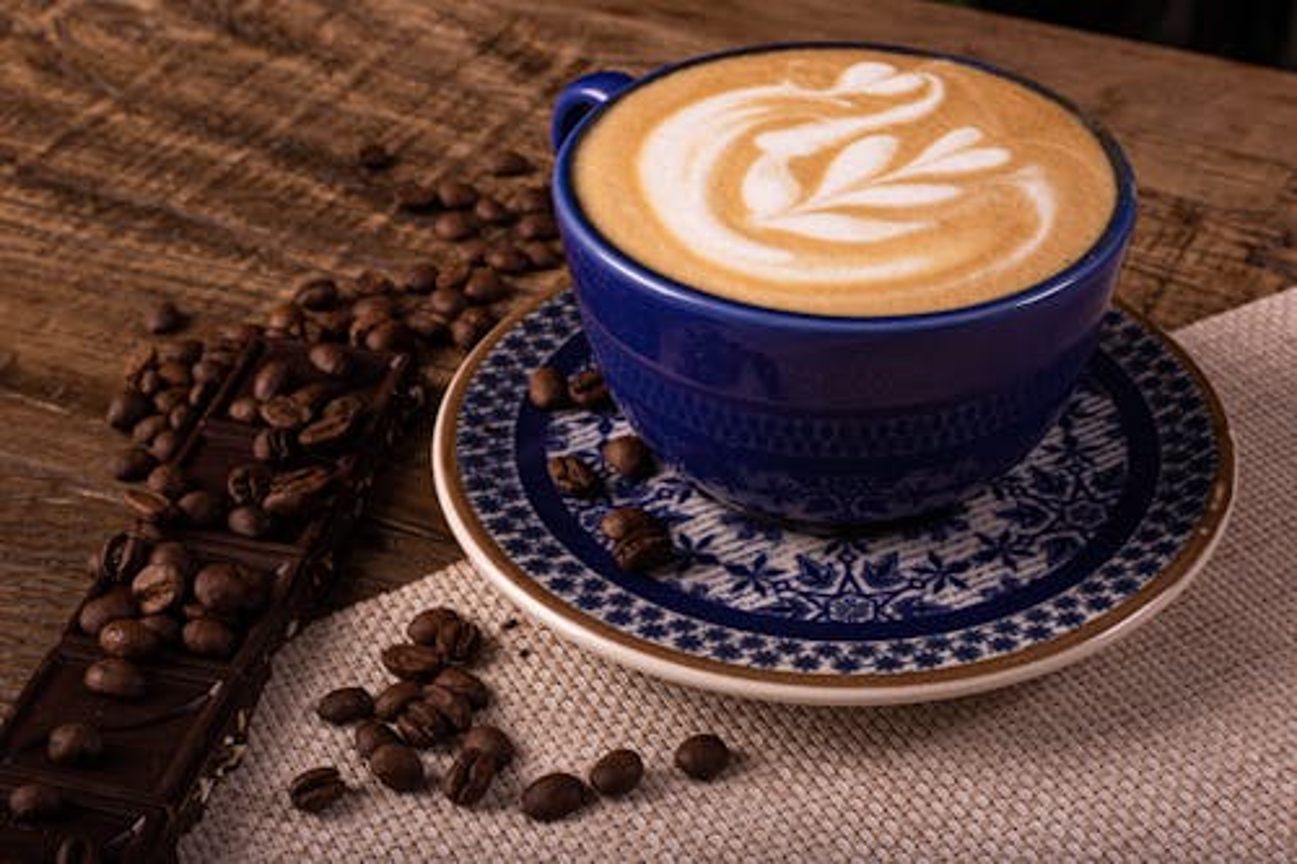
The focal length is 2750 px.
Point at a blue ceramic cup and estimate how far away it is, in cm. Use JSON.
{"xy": [828, 372], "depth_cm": 49.4}
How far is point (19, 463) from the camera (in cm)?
58.3
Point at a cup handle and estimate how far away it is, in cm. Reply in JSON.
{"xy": [582, 102], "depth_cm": 58.0}
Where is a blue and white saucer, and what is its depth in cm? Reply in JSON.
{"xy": [870, 582], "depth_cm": 52.0}
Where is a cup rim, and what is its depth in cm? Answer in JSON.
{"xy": [828, 320], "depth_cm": 48.8}
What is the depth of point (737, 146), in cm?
54.3
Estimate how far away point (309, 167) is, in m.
0.696
